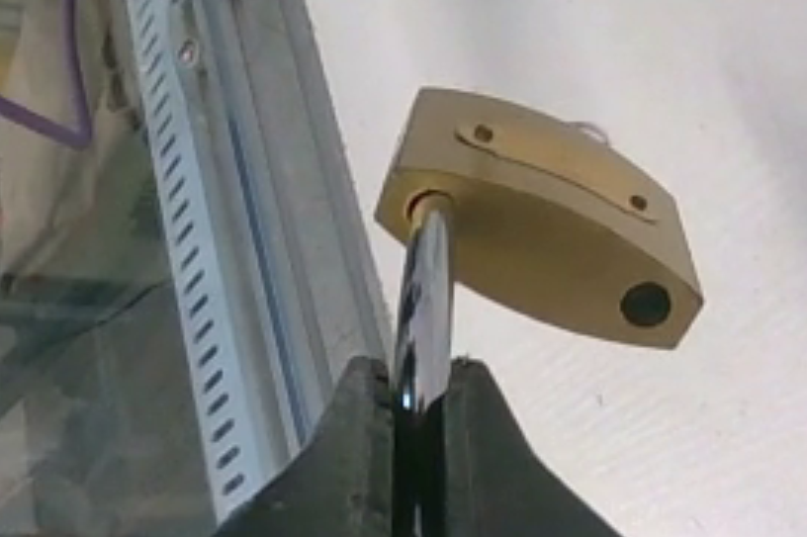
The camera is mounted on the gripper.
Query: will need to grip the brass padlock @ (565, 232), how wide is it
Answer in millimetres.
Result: 46 mm
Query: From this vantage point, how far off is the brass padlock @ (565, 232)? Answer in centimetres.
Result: 16.2 cm
